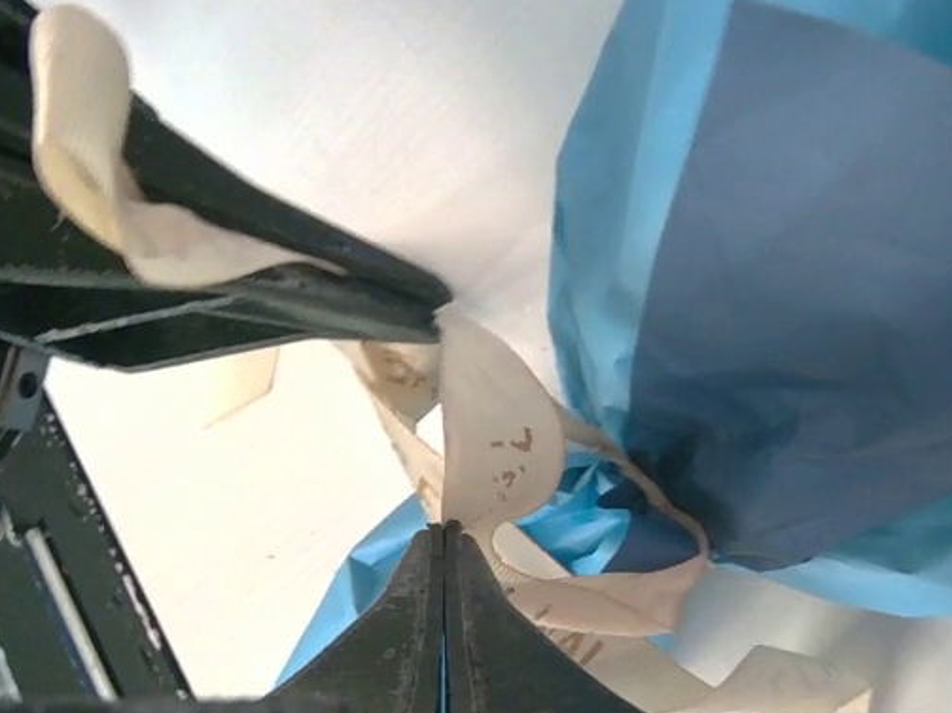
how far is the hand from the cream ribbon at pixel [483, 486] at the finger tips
~0.013 m

